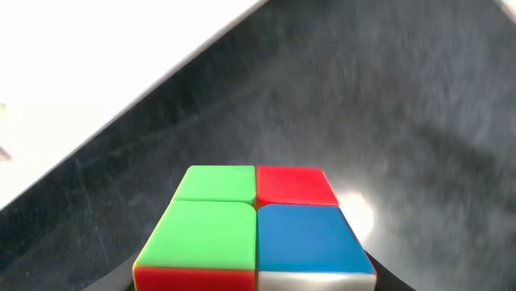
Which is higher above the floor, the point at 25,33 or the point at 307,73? the point at 25,33
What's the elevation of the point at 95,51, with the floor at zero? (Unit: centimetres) 9.0 centimeters
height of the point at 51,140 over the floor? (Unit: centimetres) 9.1 centimeters
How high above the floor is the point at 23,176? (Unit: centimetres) 9.2 centimeters
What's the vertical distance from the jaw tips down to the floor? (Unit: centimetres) 20.7 centimeters
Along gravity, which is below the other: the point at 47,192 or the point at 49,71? the point at 47,192
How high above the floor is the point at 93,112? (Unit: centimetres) 9.1 centimeters
